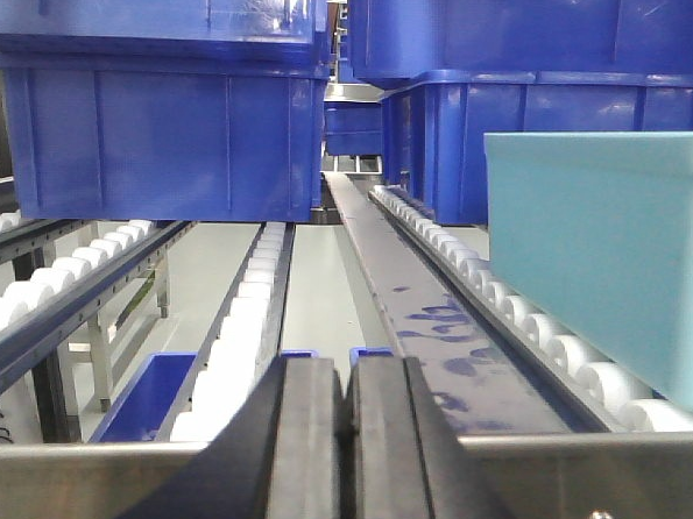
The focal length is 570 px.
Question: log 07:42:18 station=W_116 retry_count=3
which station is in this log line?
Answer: the station is W_116.

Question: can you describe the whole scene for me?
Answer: the view looks down a rack with rows of white rollers running away from the camera and a flat metal strip between two of them. dark blue plastic bins sit further back, and a light blue bin or box rests on the right. the dark gripper fingers show at the bottom, and there's more blue visible below the rollers.

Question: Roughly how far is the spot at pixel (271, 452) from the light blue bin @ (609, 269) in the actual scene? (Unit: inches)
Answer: 9.4

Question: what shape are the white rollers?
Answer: short, rounded cylinders

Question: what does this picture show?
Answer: a gripper's view of a rack with white roller tracks, with blue plastic bins on it and a light blue one on the right.

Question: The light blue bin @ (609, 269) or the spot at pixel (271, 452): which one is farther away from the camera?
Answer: light blue bin @ (609, 269)

